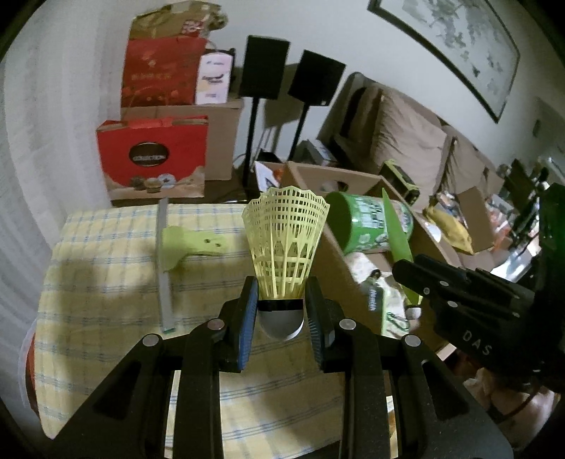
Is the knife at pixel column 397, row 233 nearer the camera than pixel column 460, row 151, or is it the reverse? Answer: the knife at pixel column 397, row 233
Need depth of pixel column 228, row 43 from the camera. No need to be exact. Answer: 63 cm
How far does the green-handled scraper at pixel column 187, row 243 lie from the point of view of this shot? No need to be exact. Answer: 27 cm
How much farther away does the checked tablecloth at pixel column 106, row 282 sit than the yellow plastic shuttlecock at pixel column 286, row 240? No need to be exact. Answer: 11 cm
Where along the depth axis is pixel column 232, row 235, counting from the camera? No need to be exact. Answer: 34 cm
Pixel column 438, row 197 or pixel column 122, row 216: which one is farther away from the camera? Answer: pixel column 438, row 197
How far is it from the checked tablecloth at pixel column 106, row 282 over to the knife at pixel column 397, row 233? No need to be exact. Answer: 35 cm
